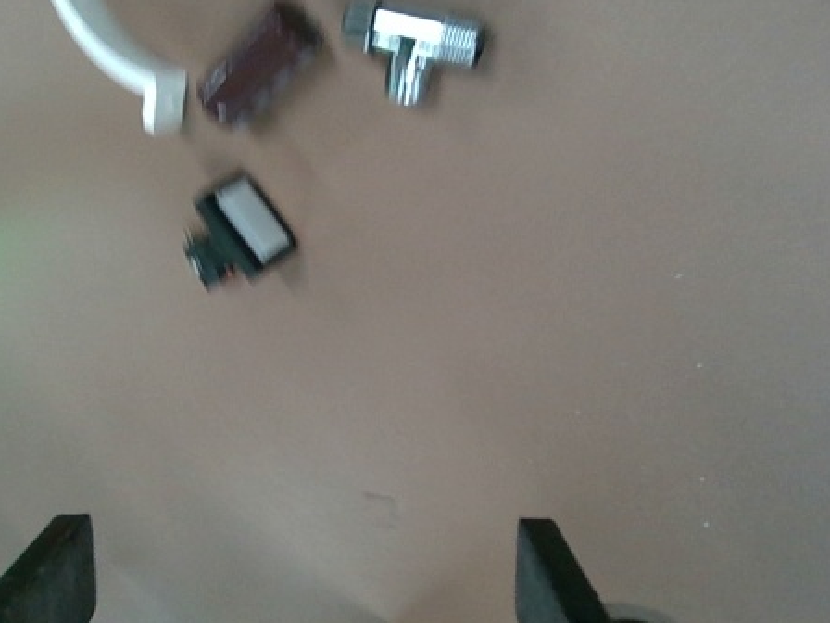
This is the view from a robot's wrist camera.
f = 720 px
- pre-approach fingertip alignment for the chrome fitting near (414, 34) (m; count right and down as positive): [0.04, -0.15]
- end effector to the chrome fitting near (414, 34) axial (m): 0.14
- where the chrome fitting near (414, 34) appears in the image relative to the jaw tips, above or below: above
